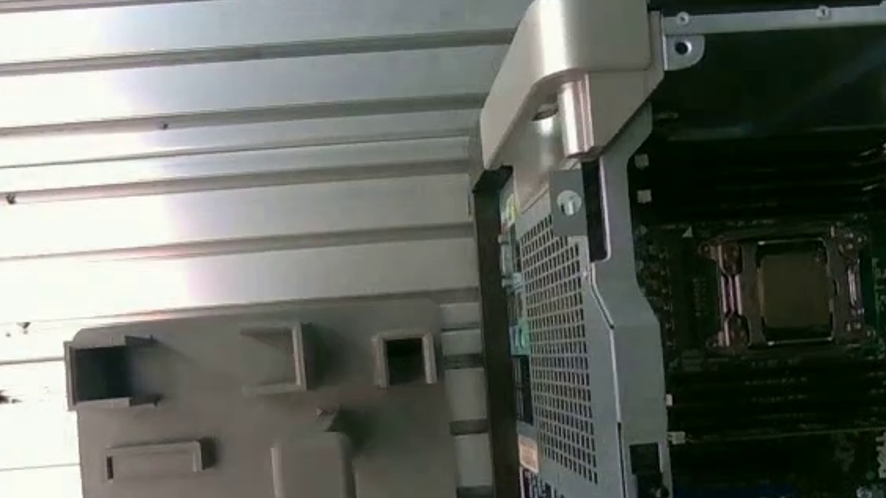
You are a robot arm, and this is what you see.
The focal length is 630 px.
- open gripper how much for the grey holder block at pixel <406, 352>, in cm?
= 3.2
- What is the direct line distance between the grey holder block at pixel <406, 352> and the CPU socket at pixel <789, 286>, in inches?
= 8.9
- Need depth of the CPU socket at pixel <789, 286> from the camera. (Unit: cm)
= 35.6
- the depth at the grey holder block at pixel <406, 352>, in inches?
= 13.8
